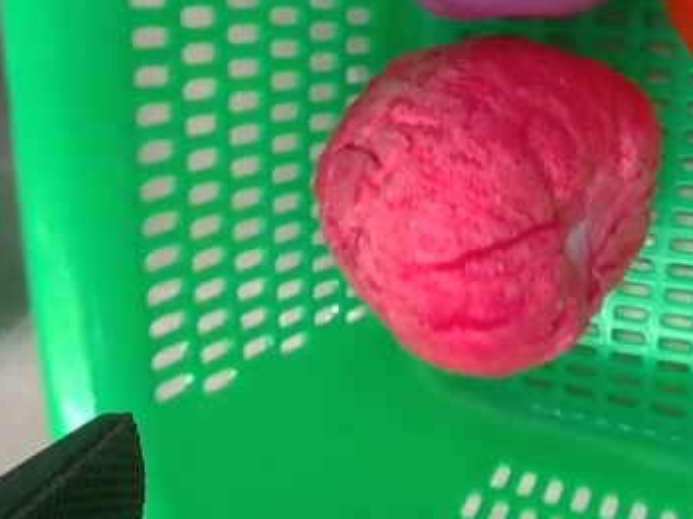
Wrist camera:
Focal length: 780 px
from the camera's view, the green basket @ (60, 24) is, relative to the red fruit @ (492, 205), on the left.
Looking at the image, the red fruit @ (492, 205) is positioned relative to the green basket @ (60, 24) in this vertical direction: down.
